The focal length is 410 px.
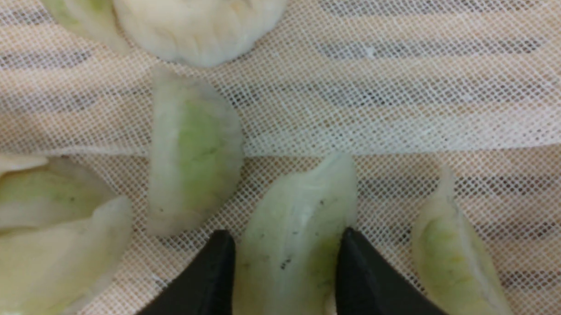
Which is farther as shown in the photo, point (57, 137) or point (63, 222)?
point (57, 137)

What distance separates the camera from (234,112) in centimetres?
11.6

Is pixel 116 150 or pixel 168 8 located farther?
pixel 116 150

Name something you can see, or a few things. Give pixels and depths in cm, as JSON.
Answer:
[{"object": "pale green dumpling", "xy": [294, 218], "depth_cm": 10.7}]

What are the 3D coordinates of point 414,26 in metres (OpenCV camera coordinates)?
(0.041, -0.040, 0.129)

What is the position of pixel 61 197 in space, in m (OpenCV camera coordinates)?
(-0.057, 0.011, 0.108)

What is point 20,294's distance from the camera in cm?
9.5

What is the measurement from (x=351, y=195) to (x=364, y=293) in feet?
0.098

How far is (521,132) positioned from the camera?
0.124 m

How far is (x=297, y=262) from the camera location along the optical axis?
10.6 centimetres

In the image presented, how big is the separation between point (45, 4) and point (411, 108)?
4.18 inches

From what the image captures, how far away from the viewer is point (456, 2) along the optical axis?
129 millimetres

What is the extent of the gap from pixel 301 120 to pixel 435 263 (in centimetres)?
5.5

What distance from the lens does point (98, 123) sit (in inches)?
5.02

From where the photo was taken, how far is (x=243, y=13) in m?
0.111

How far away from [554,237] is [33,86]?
163 millimetres

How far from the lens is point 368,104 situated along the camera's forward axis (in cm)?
12.6
